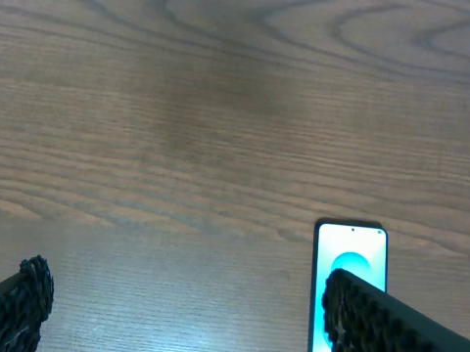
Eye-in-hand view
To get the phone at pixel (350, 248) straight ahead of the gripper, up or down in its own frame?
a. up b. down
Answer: b
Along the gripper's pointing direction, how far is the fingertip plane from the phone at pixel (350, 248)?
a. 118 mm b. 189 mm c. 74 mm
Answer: b
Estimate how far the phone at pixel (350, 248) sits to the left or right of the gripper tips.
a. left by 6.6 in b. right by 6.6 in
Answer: b
